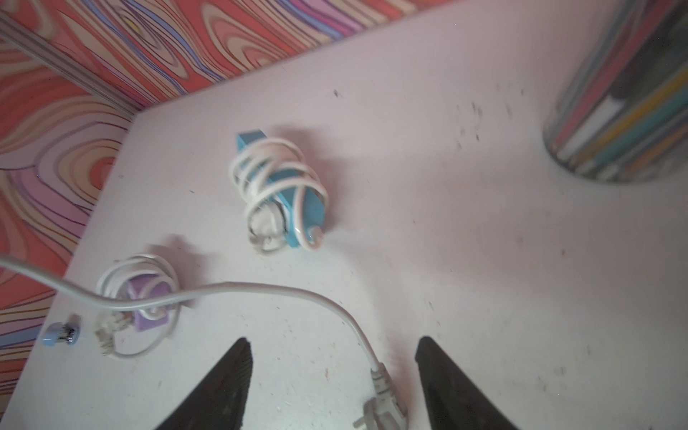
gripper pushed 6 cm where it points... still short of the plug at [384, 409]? No.
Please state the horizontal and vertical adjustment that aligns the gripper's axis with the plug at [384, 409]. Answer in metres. right 0.041, then down 0.127
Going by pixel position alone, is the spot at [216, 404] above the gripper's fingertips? No.
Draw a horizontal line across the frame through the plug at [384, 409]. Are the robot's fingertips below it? No.
